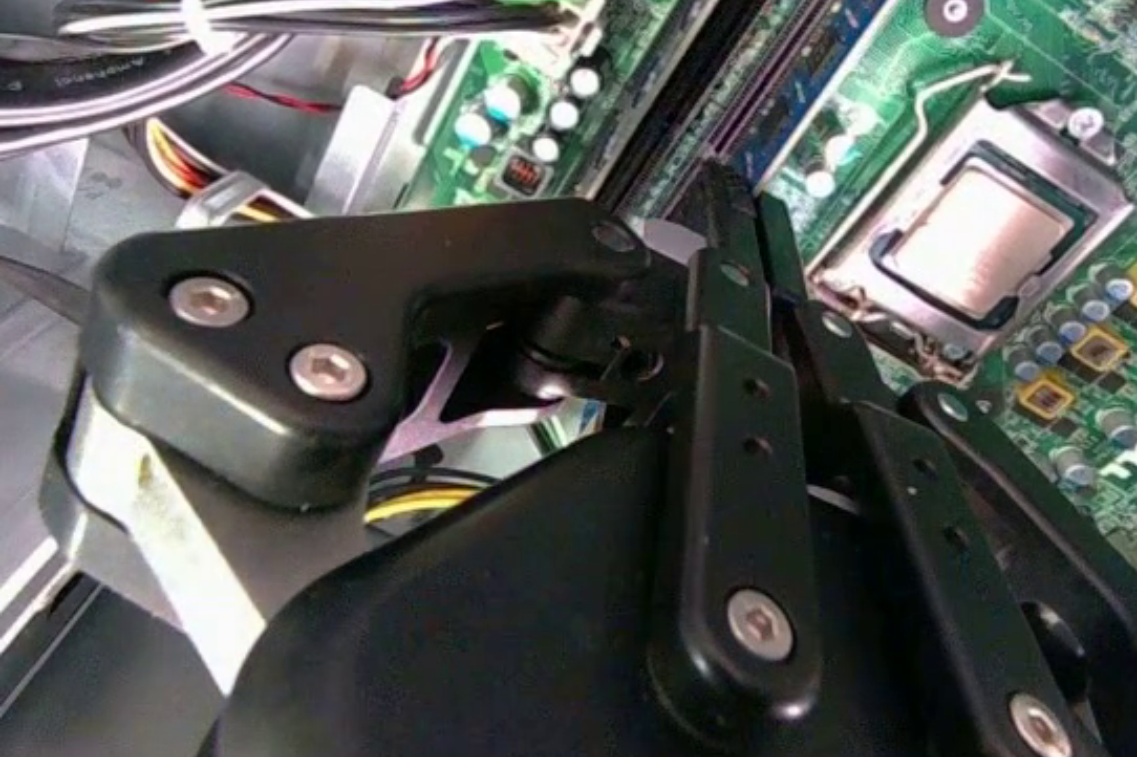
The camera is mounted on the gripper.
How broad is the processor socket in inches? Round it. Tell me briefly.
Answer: I'd put it at 2 in.
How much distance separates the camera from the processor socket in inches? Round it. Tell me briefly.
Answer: Close to 7 in.
